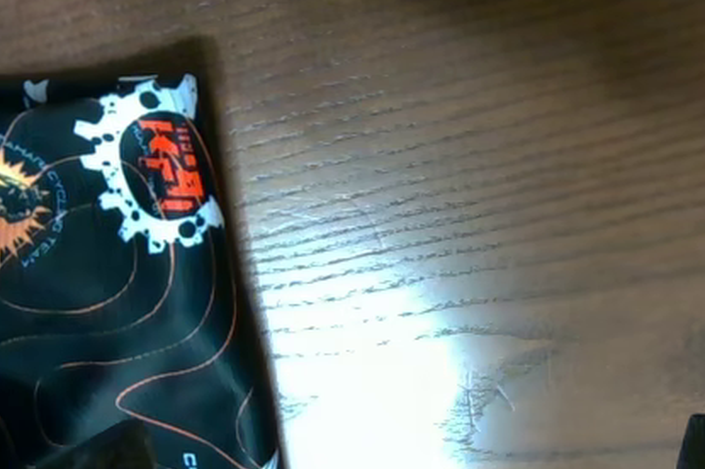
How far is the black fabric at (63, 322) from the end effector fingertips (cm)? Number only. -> 12.4
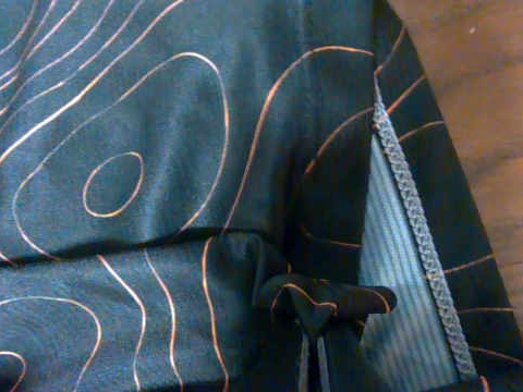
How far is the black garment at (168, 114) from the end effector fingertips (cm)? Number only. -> 7.4
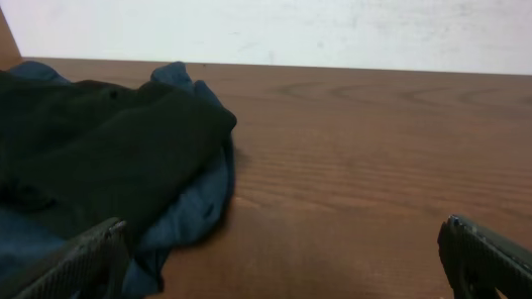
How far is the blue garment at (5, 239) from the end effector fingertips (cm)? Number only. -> 23.1
